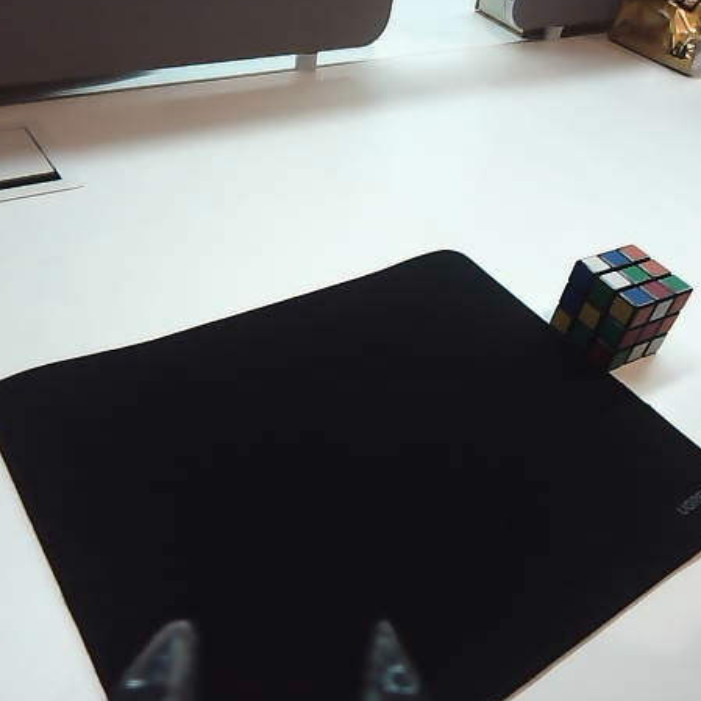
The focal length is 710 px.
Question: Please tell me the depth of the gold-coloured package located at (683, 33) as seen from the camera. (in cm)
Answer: 96.7

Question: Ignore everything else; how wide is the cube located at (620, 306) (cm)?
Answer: 8.4

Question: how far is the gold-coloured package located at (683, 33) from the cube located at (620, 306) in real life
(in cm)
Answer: 70.6

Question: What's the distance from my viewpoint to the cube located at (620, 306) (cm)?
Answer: 46.7

